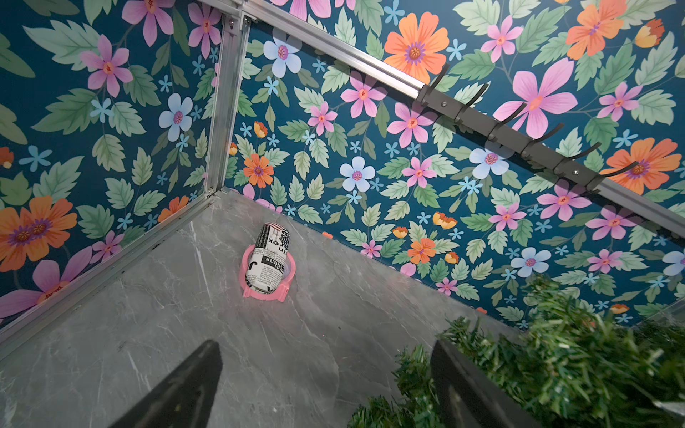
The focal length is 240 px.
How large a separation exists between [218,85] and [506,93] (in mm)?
613

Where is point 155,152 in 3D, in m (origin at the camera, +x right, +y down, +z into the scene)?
(-0.335, -0.113, 0.458)

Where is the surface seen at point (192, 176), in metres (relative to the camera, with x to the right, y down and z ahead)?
(-0.341, -0.092, 0.591)

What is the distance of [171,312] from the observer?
36.5cm

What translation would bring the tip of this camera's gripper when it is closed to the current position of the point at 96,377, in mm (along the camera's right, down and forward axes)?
(-277, 128, 186)

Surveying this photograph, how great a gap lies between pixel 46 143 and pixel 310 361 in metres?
0.449

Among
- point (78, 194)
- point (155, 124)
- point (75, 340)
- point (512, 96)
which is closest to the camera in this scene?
point (75, 340)

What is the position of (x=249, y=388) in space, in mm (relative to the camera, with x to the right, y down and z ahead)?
(-112, 225, 332)

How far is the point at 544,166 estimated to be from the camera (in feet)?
1.595

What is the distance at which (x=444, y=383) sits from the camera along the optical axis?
84 millimetres

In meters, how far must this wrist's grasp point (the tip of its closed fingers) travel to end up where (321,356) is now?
0.356

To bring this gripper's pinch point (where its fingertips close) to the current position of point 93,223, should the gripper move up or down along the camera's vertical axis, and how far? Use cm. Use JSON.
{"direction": "up", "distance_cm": 3.8}

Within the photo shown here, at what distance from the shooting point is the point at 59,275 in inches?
14.24

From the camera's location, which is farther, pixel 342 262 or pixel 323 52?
pixel 342 262

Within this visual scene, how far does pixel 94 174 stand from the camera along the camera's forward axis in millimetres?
361

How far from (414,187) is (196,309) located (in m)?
0.518

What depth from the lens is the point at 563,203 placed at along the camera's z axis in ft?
1.795

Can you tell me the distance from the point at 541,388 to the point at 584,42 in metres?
0.562

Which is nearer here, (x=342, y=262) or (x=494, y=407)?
(x=494, y=407)

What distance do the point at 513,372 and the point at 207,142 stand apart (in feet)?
2.184

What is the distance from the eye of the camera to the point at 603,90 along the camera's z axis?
44.0 centimetres

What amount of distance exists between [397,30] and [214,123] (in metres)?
0.452

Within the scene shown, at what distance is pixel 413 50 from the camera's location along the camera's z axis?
0.473 metres

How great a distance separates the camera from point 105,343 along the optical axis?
30.8 centimetres

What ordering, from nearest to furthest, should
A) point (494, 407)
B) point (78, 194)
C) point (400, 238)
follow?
point (494, 407) < point (78, 194) < point (400, 238)

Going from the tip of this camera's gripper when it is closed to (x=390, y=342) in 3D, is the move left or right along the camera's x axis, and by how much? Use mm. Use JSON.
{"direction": "right", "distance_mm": 120}

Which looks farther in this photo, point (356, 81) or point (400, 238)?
point (400, 238)
